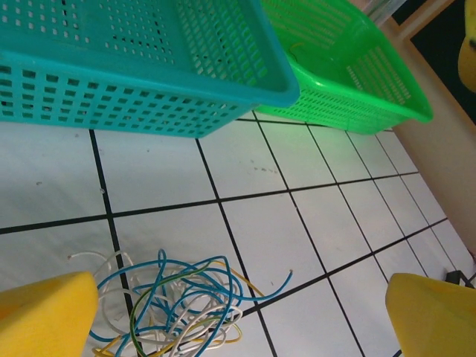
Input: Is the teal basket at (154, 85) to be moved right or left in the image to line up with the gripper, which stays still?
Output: Right.
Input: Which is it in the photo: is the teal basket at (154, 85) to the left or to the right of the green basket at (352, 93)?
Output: Left.
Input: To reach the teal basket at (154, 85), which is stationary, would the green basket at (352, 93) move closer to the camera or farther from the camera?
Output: Closer.
